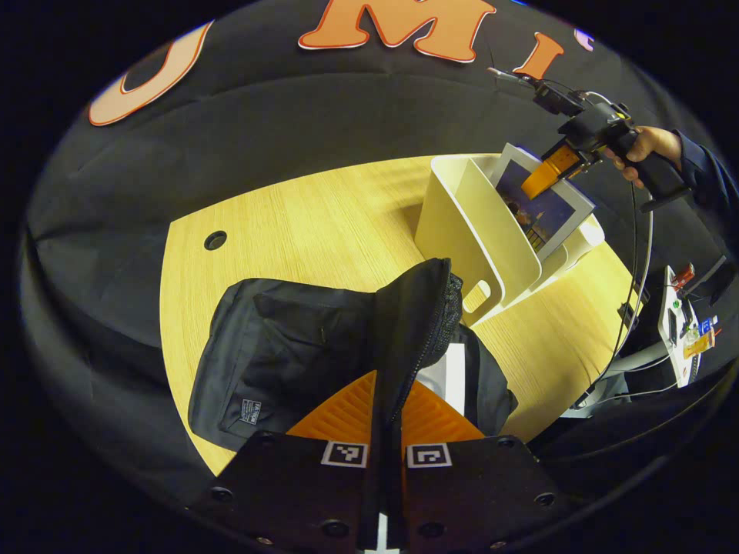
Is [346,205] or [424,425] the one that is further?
[346,205]

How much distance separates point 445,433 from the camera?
75 millimetres

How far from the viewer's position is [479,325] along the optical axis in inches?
14.20

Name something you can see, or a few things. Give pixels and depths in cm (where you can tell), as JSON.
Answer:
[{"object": "blue-covered book", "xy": [546, 211]}, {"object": "white-edged book", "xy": [449, 375]}, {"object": "cream bookshelf", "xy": [470, 239]}, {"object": "black schoolbag", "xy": [278, 354], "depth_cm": 29.1}, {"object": "wooden table", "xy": [309, 215], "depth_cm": 45.1}]

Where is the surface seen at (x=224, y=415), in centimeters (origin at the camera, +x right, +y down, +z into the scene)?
(-19.7, 20.6, 23.5)

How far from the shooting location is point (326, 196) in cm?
48.0

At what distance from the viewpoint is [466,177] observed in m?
0.341

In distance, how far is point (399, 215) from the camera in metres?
0.463

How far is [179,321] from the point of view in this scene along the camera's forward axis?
322 millimetres

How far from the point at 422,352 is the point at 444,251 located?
0.255 metres

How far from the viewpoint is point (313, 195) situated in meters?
0.479

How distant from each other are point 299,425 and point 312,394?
0.696 ft

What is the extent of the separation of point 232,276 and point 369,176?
375 millimetres

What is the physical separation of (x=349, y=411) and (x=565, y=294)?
51.8cm

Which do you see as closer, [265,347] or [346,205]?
[265,347]

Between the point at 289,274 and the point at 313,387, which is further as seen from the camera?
the point at 289,274

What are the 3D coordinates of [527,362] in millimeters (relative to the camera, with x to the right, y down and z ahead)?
(263, 161, 327)

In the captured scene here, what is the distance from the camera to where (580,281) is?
1.366 ft
